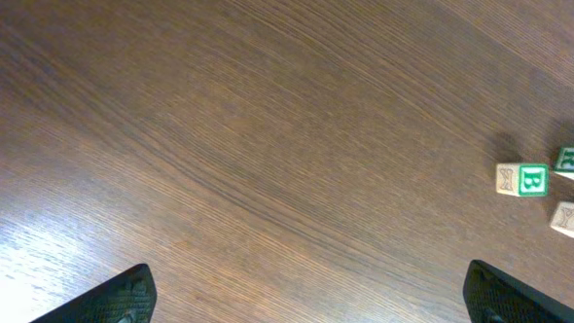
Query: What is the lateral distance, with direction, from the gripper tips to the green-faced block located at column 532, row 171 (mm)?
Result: 208 millimeters right
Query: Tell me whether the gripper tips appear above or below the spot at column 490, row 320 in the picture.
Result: above
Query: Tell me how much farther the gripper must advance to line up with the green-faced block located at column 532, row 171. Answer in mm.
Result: 193 millimeters
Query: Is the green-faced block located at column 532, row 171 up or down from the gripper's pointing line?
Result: down
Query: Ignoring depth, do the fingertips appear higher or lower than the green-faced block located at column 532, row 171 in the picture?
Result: lower
